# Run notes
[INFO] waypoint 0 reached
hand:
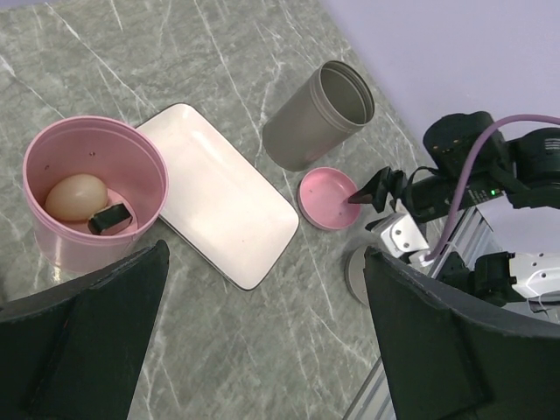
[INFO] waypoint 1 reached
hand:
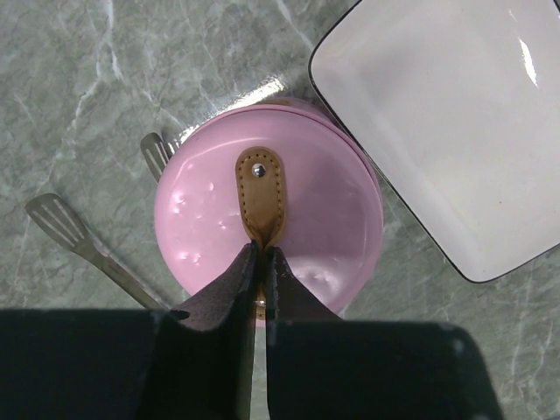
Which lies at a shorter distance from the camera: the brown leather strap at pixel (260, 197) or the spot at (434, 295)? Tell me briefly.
The brown leather strap at pixel (260, 197) is nearer.
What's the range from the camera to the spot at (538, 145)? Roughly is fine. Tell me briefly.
Roughly 27 centimetres from the viewpoint.
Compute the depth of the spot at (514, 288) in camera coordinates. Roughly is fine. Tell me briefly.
Somewhere near 33 centimetres.
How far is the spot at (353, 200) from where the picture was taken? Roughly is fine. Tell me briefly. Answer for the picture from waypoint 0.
It's about 54 centimetres away.
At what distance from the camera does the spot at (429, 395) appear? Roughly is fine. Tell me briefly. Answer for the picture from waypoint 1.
Depth: 3 centimetres.
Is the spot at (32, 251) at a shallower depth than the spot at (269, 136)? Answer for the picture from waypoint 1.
no
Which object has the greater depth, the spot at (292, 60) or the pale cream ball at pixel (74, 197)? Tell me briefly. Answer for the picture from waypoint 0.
The spot at (292, 60) is further away.
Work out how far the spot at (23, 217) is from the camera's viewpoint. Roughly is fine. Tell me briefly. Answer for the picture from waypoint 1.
Roughly 34 centimetres from the viewpoint.
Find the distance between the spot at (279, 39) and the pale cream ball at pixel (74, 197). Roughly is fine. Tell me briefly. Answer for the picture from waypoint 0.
Roughly 51 centimetres in a straight line.
